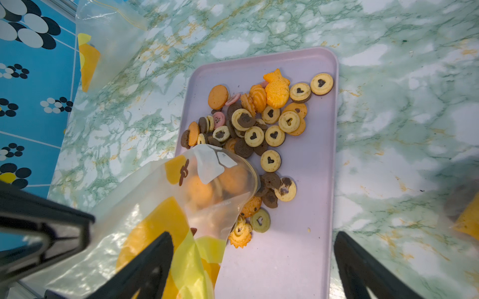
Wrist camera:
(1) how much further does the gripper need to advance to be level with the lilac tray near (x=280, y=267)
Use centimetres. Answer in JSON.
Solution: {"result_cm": 6.8}
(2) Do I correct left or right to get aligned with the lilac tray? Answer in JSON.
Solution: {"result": "right"}
